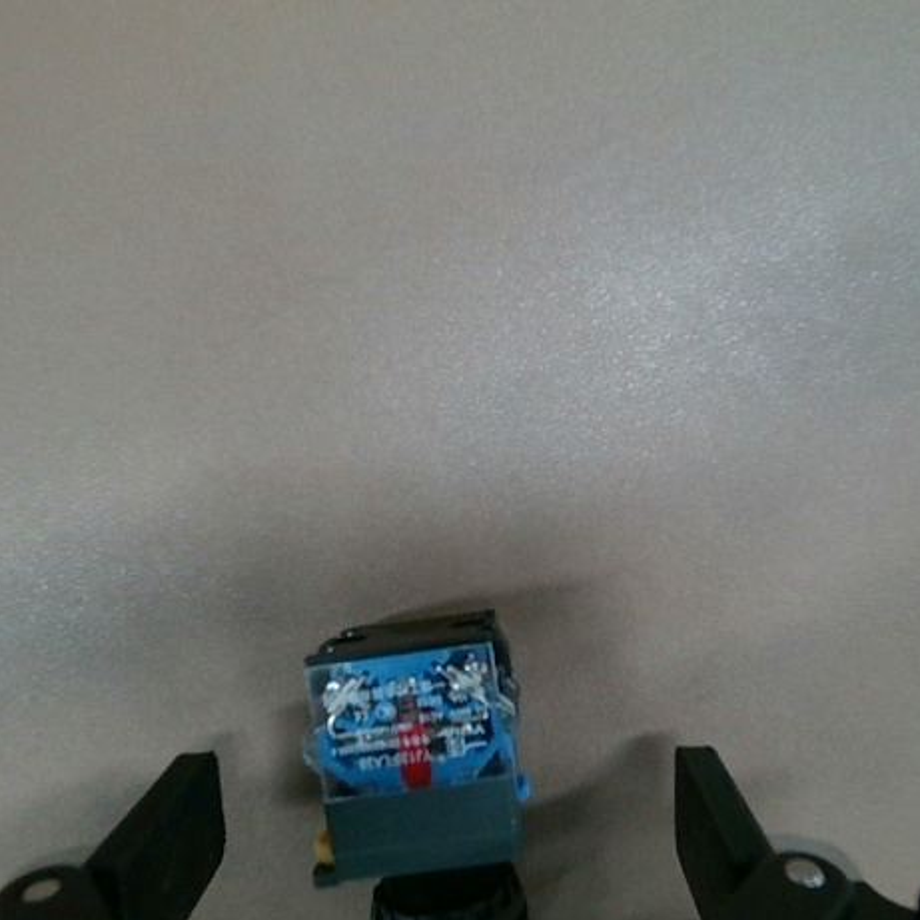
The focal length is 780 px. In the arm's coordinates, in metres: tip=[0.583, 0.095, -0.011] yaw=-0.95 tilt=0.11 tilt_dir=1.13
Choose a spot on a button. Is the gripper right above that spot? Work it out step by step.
Button: pixel (410, 749)
Where the gripper would land: (449, 763)
Offset right in the image ≈ -0.002 m
Offset up in the image ≈ 0.018 m
Image right, in the arm's axes = (cos(yaw), sin(yaw)) = (cos(-0.95), sin(-0.95)) = (0.582, -0.813)
Image up, in the arm's axes = (-sin(yaw), cos(yaw)) = (0.813, 0.582)
Move = offset right × image right + offset up × image up = -0.002 × (0.582, -0.813) + 0.018 × (0.813, 0.582) = (0.013, 0.012) m
Goal = tip + move = (0.583, 0.095) + (0.013, 0.012) = (0.596, 0.107) m
Distance to move = √(0.013² + 0.012²) = 0.018 m
Lined up (within 0.02 m)? 0.018 < 0.02, so yes
